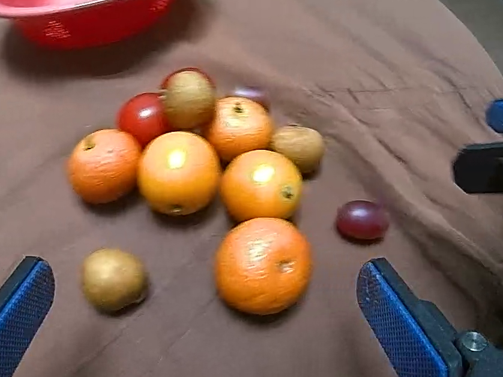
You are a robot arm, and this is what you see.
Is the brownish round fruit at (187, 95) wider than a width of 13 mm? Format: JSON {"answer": true}
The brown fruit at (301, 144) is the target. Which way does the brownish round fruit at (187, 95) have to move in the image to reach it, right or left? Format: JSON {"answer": "right"}
